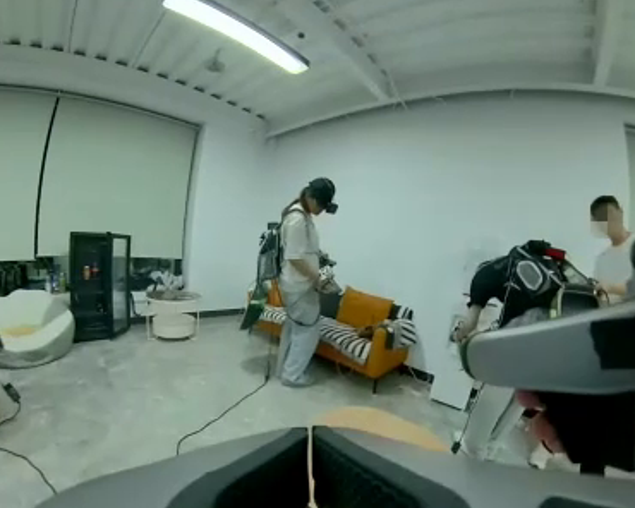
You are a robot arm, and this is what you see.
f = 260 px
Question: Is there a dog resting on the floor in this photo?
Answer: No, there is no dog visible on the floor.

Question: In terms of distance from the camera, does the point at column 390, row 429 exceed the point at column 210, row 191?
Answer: nope

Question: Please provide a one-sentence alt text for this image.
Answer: Several people, some wearing backpack-like equipment, stand in a white-walled room furnished with a sofa and a pale armchair.

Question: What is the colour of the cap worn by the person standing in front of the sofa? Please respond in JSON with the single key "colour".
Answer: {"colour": "black"}

